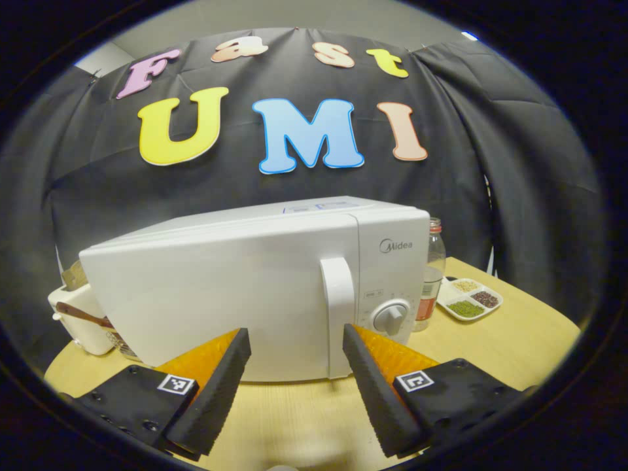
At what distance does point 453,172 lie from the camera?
0.73 metres

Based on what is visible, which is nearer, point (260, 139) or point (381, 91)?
point (260, 139)

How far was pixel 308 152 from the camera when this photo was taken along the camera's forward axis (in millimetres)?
616

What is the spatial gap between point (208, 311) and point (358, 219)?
172mm

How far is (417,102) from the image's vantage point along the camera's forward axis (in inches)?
27.80

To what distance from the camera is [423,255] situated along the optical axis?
0.623 ft

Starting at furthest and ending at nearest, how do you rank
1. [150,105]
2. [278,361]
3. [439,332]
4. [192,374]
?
1. [150,105]
2. [439,332]
3. [278,361]
4. [192,374]

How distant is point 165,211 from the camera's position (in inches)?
20.29

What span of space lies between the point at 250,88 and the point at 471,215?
1.06 metres

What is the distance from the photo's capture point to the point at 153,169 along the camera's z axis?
48.2 centimetres

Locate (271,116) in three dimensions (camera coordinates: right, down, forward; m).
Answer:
(-0.128, -0.439, 0.568)

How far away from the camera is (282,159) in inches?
23.56

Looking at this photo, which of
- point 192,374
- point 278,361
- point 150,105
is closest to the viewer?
point 192,374

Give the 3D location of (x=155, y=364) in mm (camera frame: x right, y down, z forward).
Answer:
(-241, 233, 193)

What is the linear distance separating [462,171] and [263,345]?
1.01 meters

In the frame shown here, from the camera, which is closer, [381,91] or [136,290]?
[136,290]

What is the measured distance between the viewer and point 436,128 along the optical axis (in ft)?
2.36

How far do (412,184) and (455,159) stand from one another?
0.31 m

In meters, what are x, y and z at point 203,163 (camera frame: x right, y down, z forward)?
(-0.327, -0.252, 0.534)

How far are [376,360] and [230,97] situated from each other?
813 mm

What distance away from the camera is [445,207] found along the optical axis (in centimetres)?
74.1

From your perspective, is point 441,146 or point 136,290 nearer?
point 136,290

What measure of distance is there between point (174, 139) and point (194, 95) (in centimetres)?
21.2
